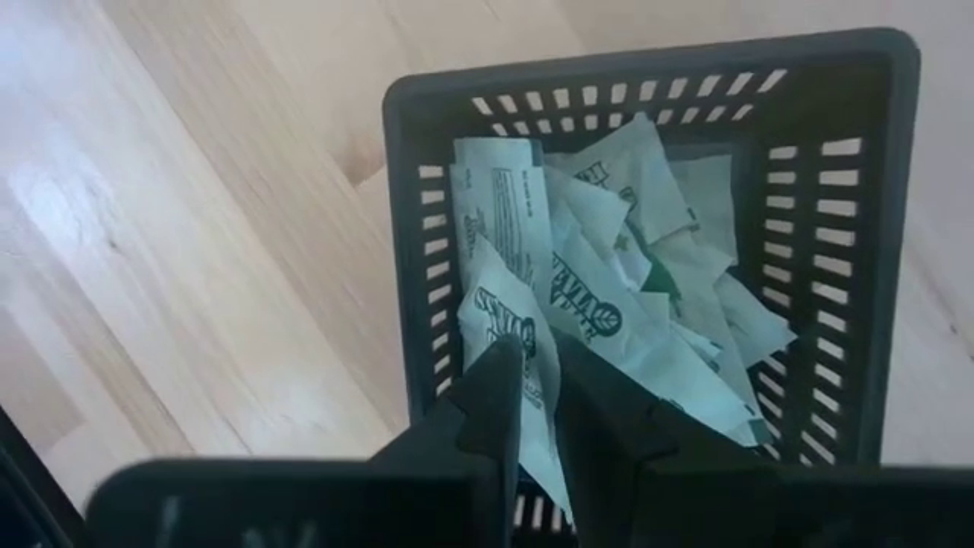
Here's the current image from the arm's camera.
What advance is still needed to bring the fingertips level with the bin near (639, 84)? 0.03 m
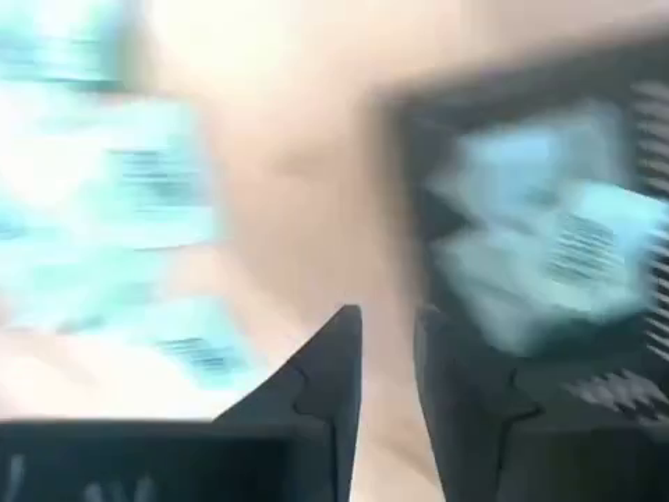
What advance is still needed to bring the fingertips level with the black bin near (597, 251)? 0.09 m
